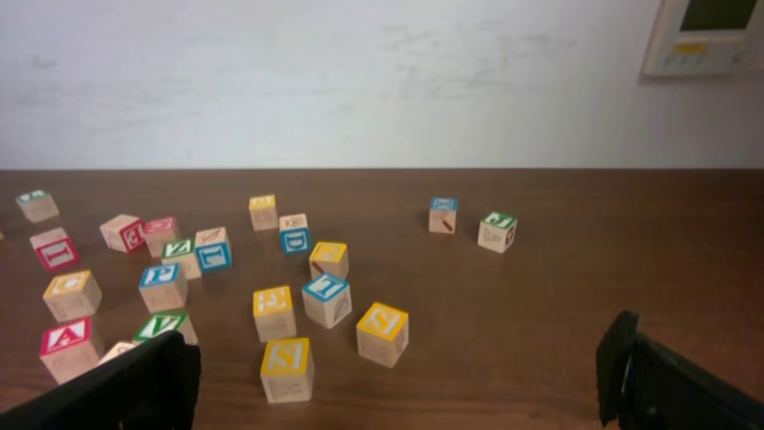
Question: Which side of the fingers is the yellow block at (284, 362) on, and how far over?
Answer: Left by 6.5 centimeters.

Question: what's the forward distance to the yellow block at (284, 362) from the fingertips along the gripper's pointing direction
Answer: 12.6 centimeters.

